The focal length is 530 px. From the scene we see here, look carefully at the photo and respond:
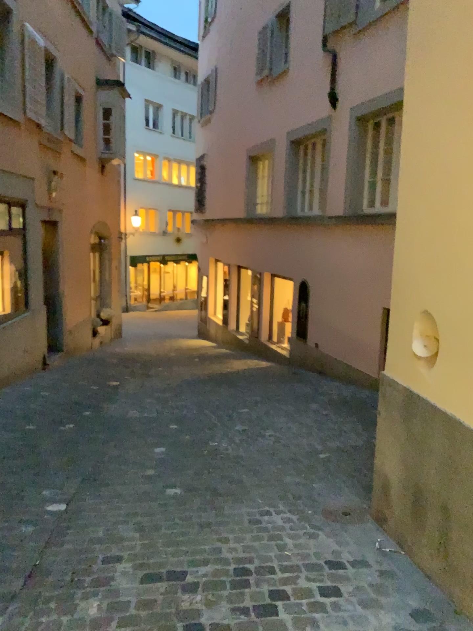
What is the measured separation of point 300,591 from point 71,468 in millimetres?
2215

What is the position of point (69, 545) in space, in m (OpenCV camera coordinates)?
(-0.89, 1.26, 2.80)

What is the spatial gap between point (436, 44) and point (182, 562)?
2731 mm

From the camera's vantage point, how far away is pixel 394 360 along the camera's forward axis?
2879mm

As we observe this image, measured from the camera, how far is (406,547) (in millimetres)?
2674

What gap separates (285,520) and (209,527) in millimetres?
447

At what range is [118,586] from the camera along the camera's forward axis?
2408 millimetres

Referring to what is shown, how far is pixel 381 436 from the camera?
9.70 feet

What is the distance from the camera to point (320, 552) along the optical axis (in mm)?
2686

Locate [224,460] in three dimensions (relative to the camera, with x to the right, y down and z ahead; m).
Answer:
(-0.09, 1.19, 4.10)

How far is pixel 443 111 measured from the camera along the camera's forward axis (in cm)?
236

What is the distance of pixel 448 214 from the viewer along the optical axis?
2342 mm

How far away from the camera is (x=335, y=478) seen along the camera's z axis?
3707 mm

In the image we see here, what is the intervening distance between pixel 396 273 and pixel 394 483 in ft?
3.68

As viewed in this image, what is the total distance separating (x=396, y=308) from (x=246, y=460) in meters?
1.89

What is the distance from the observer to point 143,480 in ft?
12.2

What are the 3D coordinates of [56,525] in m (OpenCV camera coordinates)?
(-1.03, 1.24, 3.02)
